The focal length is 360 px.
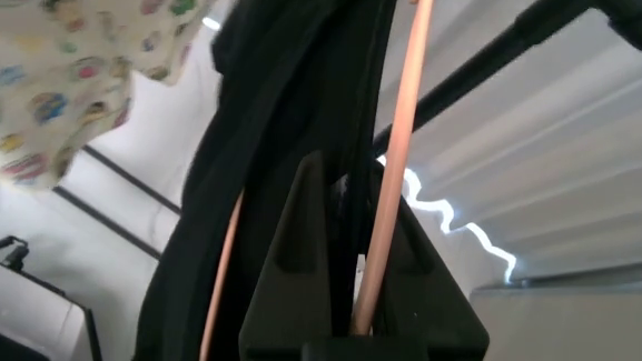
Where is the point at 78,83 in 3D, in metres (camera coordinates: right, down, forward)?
(-0.306, -0.122, 0.437)

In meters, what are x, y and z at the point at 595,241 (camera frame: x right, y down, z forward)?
(0.943, 0.210, 1.259)

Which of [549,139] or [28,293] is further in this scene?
[549,139]

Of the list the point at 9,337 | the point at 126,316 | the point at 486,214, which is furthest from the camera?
the point at 486,214

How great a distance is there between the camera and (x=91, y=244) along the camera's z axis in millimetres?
989

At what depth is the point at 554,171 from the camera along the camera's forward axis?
112.6 centimetres

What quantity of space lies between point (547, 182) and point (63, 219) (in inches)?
57.70

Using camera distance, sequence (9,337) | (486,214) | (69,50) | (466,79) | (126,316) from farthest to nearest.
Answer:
(486,214) > (126,316) > (9,337) > (69,50) > (466,79)

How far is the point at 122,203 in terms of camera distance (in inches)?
41.64

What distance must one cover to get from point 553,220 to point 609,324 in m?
0.363

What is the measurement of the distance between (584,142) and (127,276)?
1330 millimetres

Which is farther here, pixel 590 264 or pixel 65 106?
pixel 590 264

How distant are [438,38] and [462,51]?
0.076 metres

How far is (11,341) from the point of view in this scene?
665 millimetres

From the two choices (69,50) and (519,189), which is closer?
(69,50)

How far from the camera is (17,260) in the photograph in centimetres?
74.0

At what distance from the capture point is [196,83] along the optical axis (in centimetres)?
128.5

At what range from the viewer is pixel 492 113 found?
3.714ft

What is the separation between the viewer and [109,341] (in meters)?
0.936

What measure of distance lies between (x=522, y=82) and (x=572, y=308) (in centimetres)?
73.6

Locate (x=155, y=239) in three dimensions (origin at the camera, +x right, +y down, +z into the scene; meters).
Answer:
(-0.501, 0.178, 1.067)

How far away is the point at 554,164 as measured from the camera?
1.107 metres

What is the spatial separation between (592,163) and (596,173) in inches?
1.76
